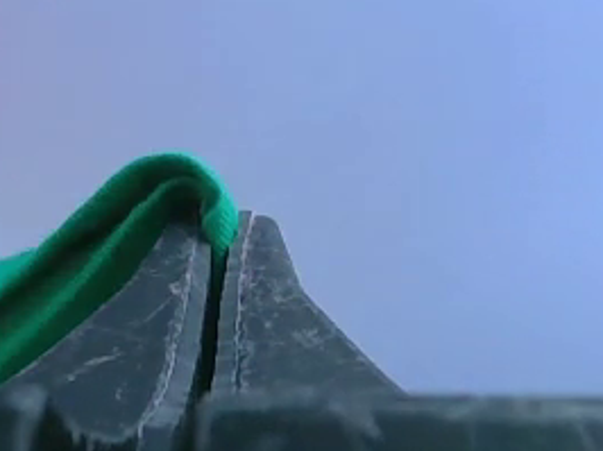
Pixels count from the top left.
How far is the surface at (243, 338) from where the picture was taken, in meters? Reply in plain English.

The depth of the surface at (243, 338) is 0.092 meters.

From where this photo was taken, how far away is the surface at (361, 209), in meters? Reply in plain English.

Looking through the camera, the surface at (361, 209) is about 0.907 meters away.

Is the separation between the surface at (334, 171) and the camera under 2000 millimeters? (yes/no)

yes

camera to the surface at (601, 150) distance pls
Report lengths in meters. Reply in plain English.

The surface at (601, 150) appears at a camera distance of 0.872 meters.

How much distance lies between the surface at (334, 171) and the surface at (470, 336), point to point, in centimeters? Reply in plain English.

The direct distance between the surface at (334, 171) and the surface at (470, 336) works out to 27.1 centimeters.

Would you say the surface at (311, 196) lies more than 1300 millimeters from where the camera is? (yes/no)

no

